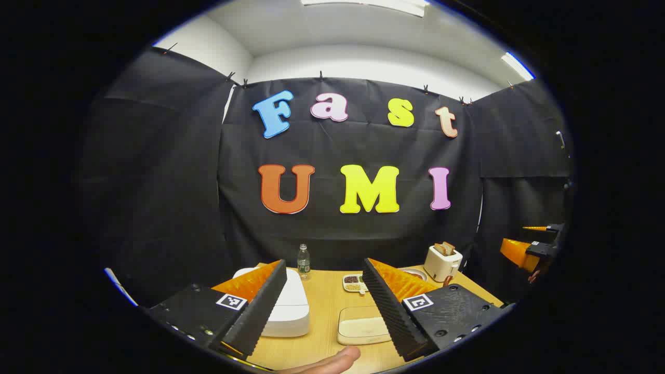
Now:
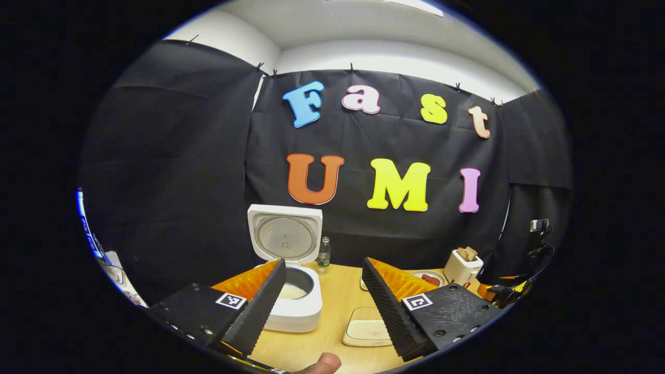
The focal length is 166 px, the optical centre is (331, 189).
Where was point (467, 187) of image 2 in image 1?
[436, 186]
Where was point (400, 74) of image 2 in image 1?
[368, 80]
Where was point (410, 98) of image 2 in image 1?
[377, 103]
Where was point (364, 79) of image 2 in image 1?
[333, 87]
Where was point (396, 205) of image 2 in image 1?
[368, 209]
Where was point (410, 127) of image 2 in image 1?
[378, 132]
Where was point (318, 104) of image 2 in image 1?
[287, 113]
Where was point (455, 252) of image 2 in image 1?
[432, 248]
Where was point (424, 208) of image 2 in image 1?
[395, 208]
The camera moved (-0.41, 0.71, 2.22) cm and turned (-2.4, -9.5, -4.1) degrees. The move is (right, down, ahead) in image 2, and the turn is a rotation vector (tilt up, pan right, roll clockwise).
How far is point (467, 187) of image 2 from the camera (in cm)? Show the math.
In image 1: (436, 186)
Lens distortion: too large to triangulate
Depth by eye ~ 68.3 cm
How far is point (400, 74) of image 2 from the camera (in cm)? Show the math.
In image 1: (368, 80)
Lens distortion: too large to triangulate
Depth by eye ~ 71.8 cm
